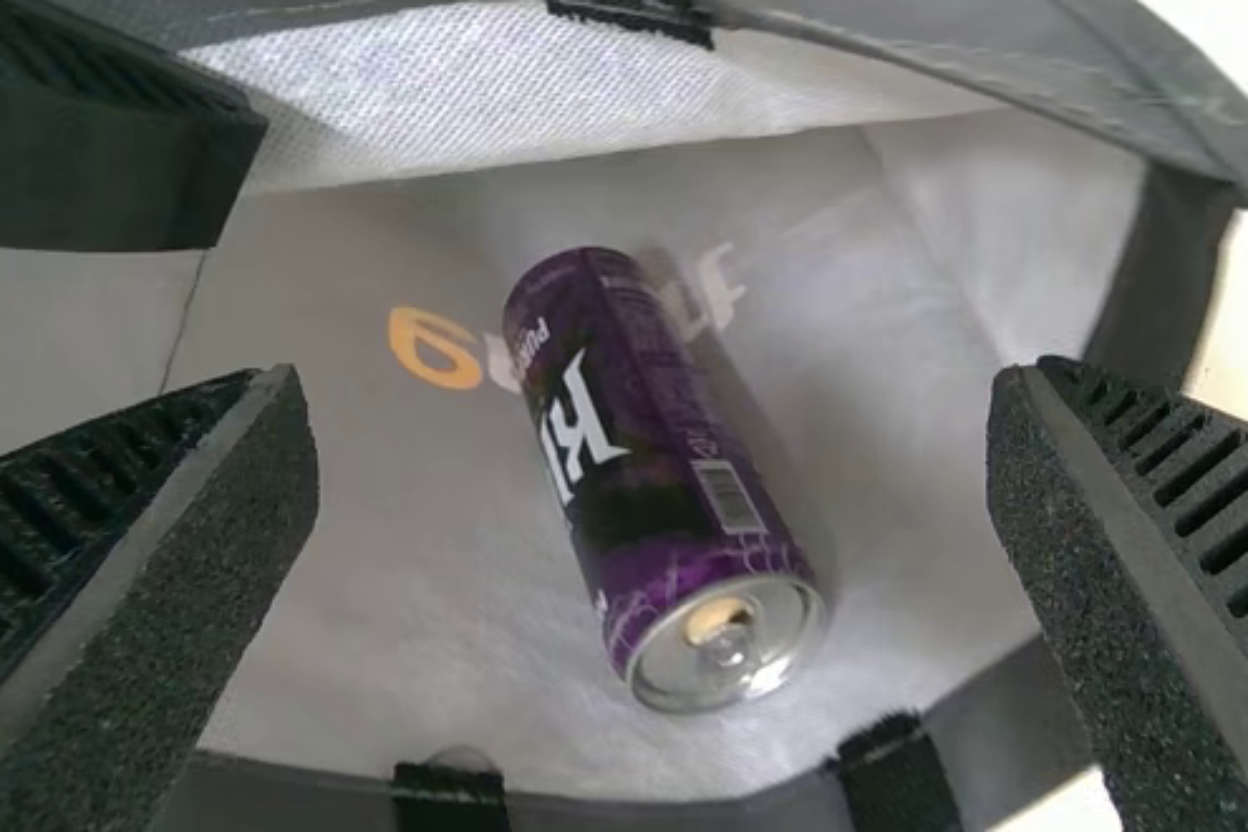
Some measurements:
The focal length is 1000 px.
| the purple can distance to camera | 10.5 inches |
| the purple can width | 2.1 inches |
